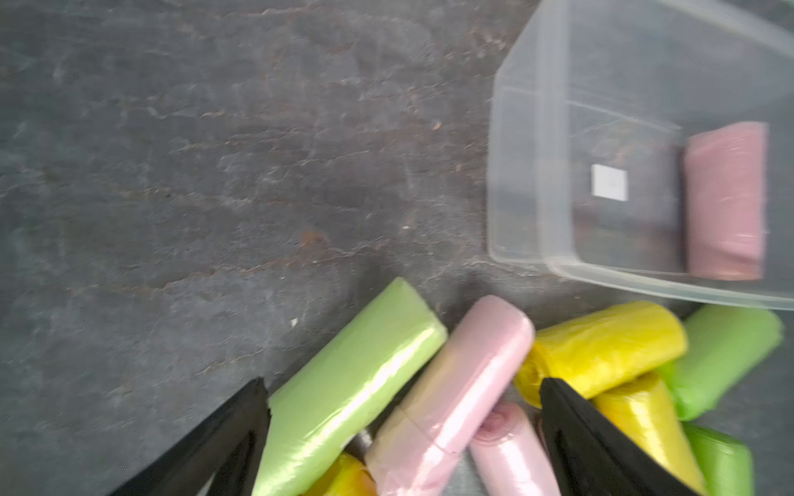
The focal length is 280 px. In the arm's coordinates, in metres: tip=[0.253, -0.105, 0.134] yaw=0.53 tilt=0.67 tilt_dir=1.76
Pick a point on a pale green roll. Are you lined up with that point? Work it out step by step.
Pale green roll: pixel (352, 382)
Spot straight below the gripper: (366, 346)
Offset right in the image ≈ -0.009 m
Offset up in the image ≈ -0.020 m
Image right, in the arm's axes = (cos(yaw), sin(yaw)) = (cos(0.53), sin(0.53)) = (0.863, 0.506)
Image up, in the arm's axes = (-sin(yaw), cos(yaw)) = (-0.506, 0.863)
Move = offset right × image right + offset up × image up = -0.009 × (0.863, 0.506) + (-0.020) × (-0.506, 0.863) = (0.002, -0.022) m
Goal = tip + move = (0.253, -0.105) + (0.002, -0.022) = (0.255, -0.127) m
Distance to move = √(0.002² + (-0.022)²) = 0.022 m
Lined up (within 0.02 m)? 0.022 ≥ 0.02, so no
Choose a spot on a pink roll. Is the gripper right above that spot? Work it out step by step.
Pink roll: pixel (450, 385)
Spot straight below the gripper: (366, 346)
Offset right in the image ≈ 0.057 m
Offset up in the image ≈ -0.026 m
Image right, in the arm's axes = (cos(yaw), sin(yaw)) = (cos(0.53), sin(0.53)) = (0.863, 0.506)
Image up, in the arm's axes = (-sin(yaw), cos(yaw)) = (-0.506, 0.863)
Move = offset right × image right + offset up × image up = 0.057 × (0.863, 0.506) + (-0.026) × (-0.506, 0.863) = (0.062, 0.006) m
Goal = tip + move = (0.253, -0.105) + (0.062, 0.006) = (0.315, -0.099) m
Distance to move = √(0.062² + 0.006²) = 0.062 m
Lined up (within 0.02 m)? 0.062 ≥ 0.02, so no
